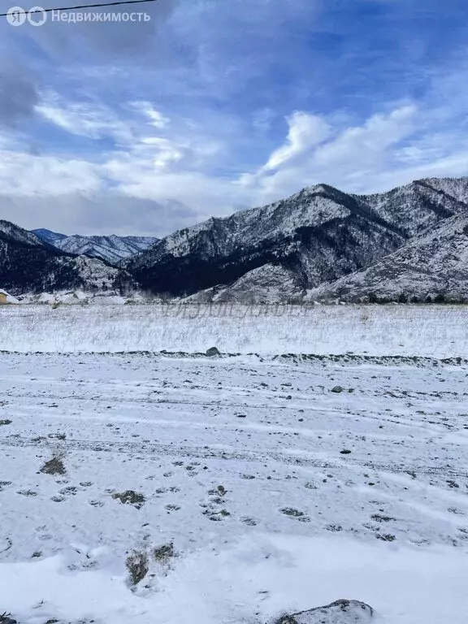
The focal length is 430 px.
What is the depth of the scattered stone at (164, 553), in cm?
522.3
